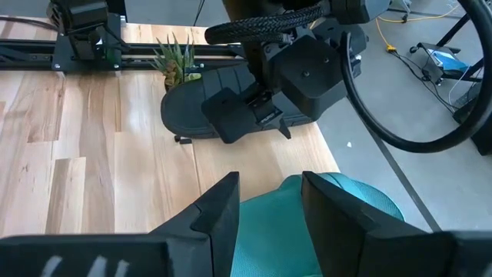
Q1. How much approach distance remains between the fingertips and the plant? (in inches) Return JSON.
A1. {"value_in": 15.4}

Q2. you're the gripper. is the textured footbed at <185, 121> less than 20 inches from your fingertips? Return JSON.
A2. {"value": true}

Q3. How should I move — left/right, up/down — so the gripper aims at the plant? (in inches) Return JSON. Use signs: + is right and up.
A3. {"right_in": -6.2, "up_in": 1.1}

